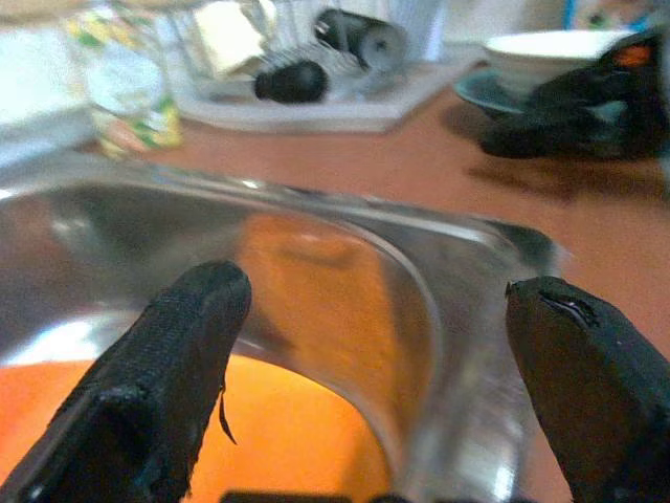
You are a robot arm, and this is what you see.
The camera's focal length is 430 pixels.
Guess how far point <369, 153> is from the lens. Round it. It's about 37cm away.
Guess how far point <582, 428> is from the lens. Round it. It's about 7cm away.
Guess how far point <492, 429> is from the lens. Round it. It's about 14cm away.
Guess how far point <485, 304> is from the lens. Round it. It's about 19cm away.
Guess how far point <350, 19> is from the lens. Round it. It's about 61cm away.
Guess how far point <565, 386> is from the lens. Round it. It's about 8cm away.
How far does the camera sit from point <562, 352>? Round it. Somewhere near 8cm.
